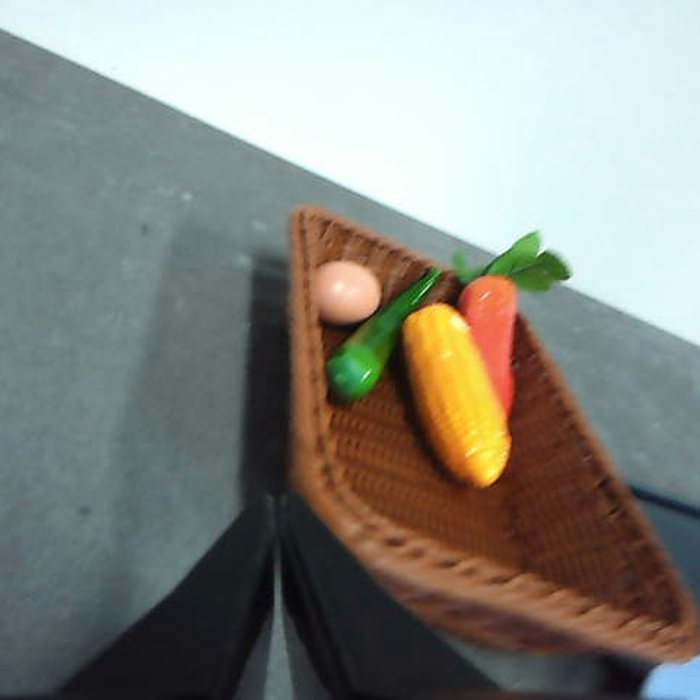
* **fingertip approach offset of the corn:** 23.0 cm
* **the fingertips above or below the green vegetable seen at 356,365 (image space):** below
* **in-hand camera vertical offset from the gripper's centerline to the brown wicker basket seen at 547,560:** down 15.4 cm
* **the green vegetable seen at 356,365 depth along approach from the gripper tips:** 23.6 cm
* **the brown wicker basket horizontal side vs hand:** right
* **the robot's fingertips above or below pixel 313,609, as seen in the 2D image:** above
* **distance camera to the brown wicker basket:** 34.8 cm
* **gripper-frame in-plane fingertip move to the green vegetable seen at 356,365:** right 4.3 cm, then down 6.5 cm
